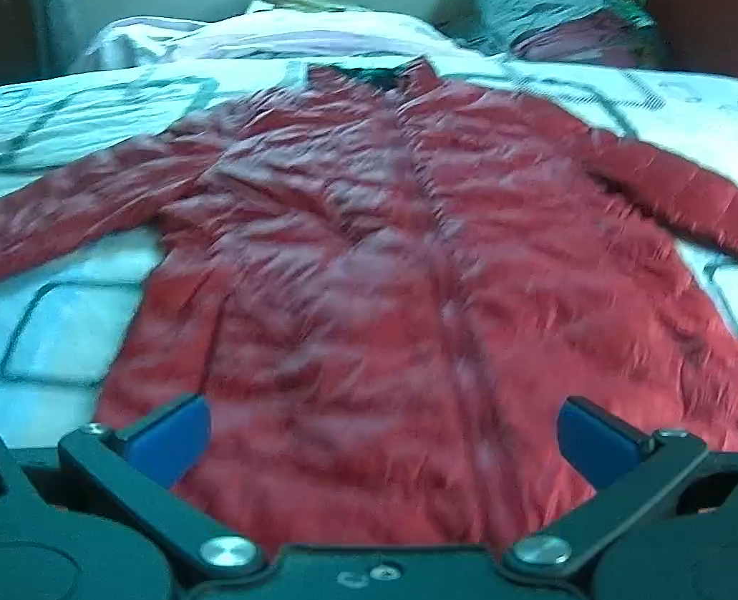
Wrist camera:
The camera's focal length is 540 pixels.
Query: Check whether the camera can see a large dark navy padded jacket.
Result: No
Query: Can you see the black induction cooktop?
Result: No
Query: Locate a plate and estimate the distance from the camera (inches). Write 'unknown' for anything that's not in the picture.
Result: unknown
